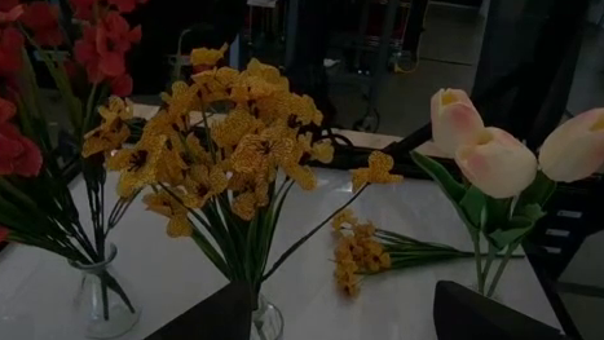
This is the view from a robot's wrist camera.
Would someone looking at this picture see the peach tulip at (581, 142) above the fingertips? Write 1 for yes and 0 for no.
1
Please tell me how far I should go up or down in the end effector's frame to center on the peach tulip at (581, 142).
up 2.4 cm
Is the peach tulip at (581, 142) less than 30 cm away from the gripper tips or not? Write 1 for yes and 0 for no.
1
